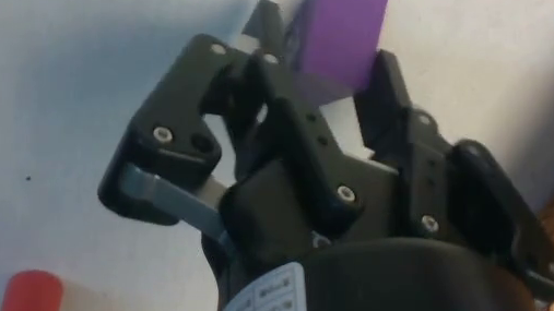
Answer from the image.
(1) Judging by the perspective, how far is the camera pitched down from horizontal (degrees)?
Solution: roughly 49 degrees
